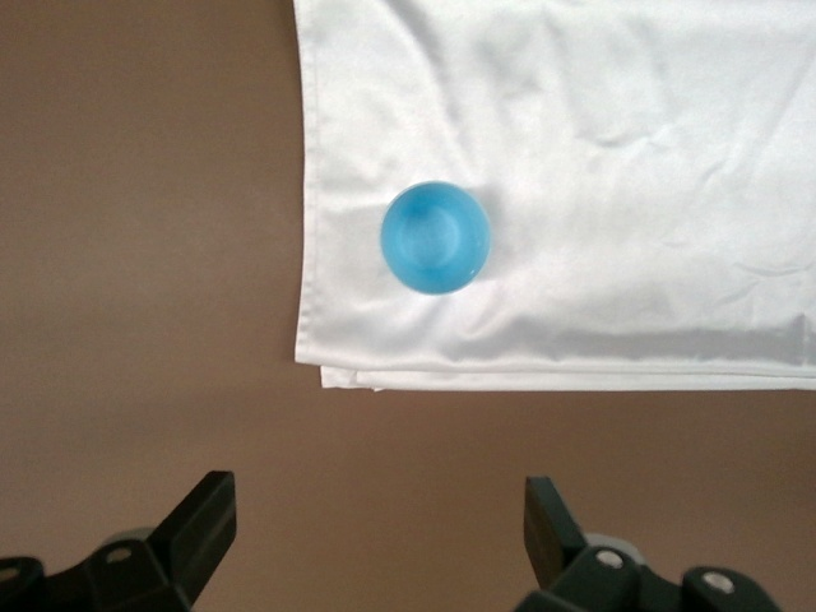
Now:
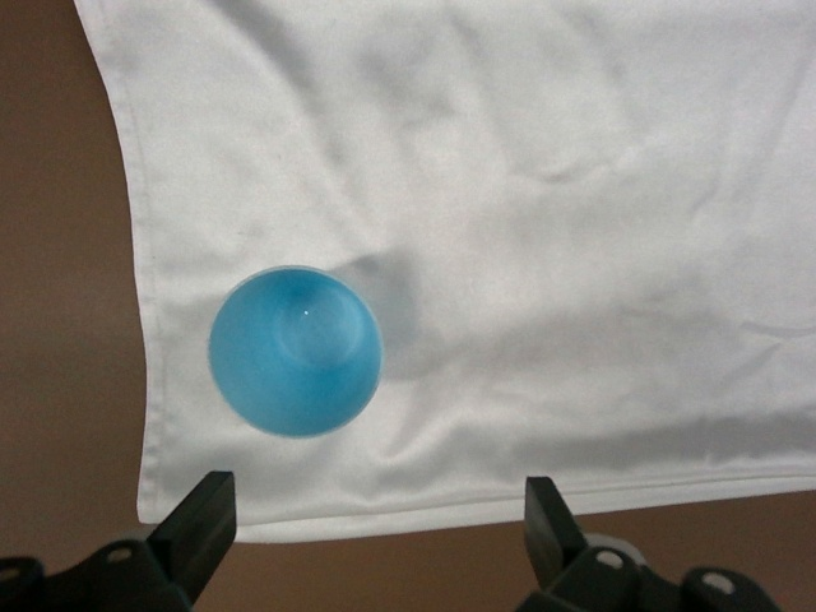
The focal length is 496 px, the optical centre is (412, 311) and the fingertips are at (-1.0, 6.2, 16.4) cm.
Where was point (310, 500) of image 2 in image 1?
[413, 357]
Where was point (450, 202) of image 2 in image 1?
[530, 154]
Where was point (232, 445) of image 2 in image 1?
[362, 314]
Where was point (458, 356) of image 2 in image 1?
[524, 267]
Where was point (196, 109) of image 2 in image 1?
[359, 72]
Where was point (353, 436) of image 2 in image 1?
[446, 316]
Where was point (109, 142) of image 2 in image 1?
[295, 92]
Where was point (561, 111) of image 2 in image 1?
[617, 94]
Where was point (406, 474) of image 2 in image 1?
[480, 347]
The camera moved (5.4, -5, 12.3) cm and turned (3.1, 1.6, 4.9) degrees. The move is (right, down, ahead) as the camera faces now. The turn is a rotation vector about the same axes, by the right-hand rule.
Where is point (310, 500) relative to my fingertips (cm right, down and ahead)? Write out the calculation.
Match in image 1: (413, 357)
Lens distortion: small
With the camera's turn undone = (413, 357) rotated by (-3.1, -1.6, -4.9) degrees = (404, 385)
Disparity in y = 385 − 500 = -115 px
Pixels from centre = 385 − 311 = 74 px
Depth = (focal length × move down − pixels from centre × move ahead) ÷ disparity = (496 × (-5) − 74 × 12.3) ÷ (-115) = (-2480 − 910.2) ÷ (-115) = -3390.2 ÷ (-115) = 29.5 cm
Right of the camera = (x − centre x) × depth ÷ focal length = (310 − 412) × 29.5 ÷ 496 = -6.1 cm
Down from the camera = (y − centre y) × depth ÷ focal length = (500 − 311) × 29.5 ÷ 496 = 11.2 cm
From the fingertips = (right, down, depth) − fingertips = (-6.1, 11.2, 29.5) − (-1.0, 6.2, 16.4) = (-5.1, 5.0, 13.1) cm
Would closing now pinch that exact spot? no
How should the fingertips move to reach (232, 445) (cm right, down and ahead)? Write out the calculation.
Match in image 1: (362, 314)
Lens distortion: small
With the camera's turn undone = (362, 314) rotated by (-3.1, -1.6, -4.9) degrees = (349, 346)
Disparity in x = 349 − 232 = 117 px
Pixels from centre = 349 − 412 = -63 px
Depth = (focal length × move right − pixels from centre × move ahead) ÷ disparity = (496 × 5.4 − (-63) × 12.3) ÷ 117 = (2678.4 − (-774.9)) ÷ 117 = 3453.3 ÷ 117 = 29.5 cm
Right of the camera = (x − centre x) × depth ÷ focal length = (232 − 412) × 29.5 ÷ 496 = -10.7 cm
Down from the camera = (y − centre y) × depth ÷ focal length = (445 − 311) × 29.5 ÷ 496 = 8.0 cm
From the fingertips = (right, down, depth) − fingertips = (-10.7, 8.0, 29.5) − (-1.0, 6.2, 16.4) = (-9.7, 1.8, 13.1) cm
Would closing now pinch that exact spot? no
